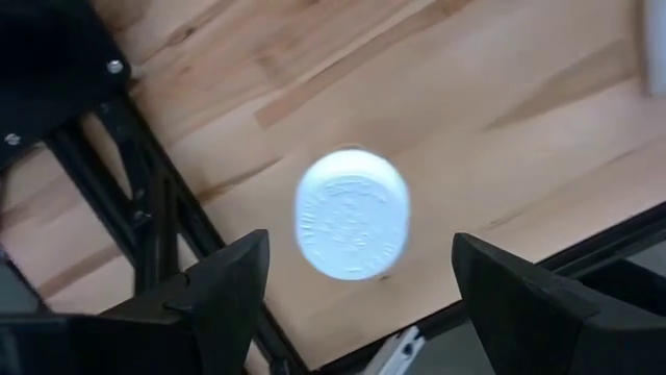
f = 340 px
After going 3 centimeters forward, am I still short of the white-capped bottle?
yes
